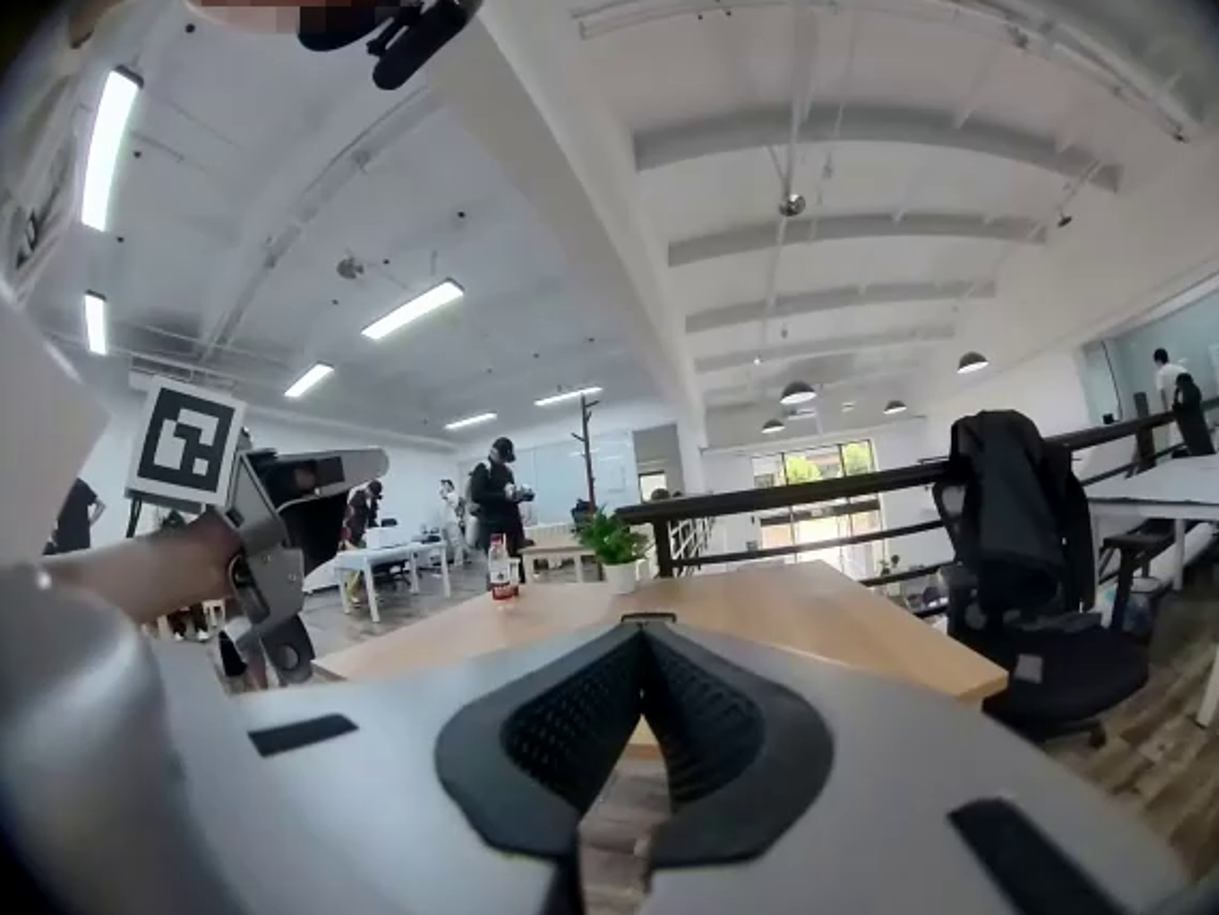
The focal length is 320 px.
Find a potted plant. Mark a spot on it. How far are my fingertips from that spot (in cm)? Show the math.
Where the fingertips would meet: at (618, 617), depth: about 10.7 cm
Potted plant: at (607, 536), depth: about 97.3 cm
Forward = object depth - fingertip depth = 97.3 - 10.7 = 86.6 cm
Right of the fingertips: about -8.9 cm
Down from the fingertips: about 16.6 cm
Total distance = sqrt(forward^2 + right^2 + down^2) = sqrt(86.6^2 + (-8.9)^2 + 16.6^2) = 88.6 cm
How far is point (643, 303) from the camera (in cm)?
177.8
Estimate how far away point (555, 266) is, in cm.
339.6
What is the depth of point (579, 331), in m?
4.963
